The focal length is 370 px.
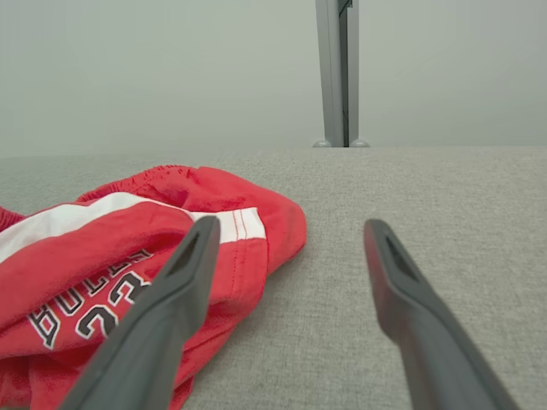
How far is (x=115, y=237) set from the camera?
0.558ft

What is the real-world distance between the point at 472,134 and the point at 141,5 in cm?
61.9

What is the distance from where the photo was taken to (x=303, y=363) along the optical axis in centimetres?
17.5

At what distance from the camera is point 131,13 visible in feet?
2.170

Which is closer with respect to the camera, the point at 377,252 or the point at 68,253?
the point at 377,252

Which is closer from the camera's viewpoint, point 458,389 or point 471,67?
point 458,389

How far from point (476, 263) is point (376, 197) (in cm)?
9.6

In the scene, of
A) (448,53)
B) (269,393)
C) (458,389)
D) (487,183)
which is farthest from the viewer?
(448,53)

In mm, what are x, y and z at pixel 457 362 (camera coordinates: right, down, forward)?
(33, 28, 63)

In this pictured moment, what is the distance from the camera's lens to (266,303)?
209 millimetres

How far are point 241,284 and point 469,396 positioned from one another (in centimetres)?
13.0

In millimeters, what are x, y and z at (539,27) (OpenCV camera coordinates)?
(390, -262, 504)

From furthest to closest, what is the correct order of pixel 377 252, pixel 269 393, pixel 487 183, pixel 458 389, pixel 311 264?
1. pixel 487 183
2. pixel 311 264
3. pixel 269 393
4. pixel 377 252
5. pixel 458 389

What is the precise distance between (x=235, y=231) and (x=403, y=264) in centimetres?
13.5

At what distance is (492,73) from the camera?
556 millimetres

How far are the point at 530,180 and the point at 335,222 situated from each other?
6.80 inches

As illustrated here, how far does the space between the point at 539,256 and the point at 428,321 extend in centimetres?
19.2

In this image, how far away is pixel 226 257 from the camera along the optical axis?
0.192 m

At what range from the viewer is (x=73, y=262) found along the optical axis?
0.538 ft

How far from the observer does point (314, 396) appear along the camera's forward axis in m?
0.161

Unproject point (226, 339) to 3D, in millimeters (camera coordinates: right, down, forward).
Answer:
(-23, 66, 180)

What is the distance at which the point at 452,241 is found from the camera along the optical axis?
0.232m

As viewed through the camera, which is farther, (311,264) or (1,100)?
(1,100)
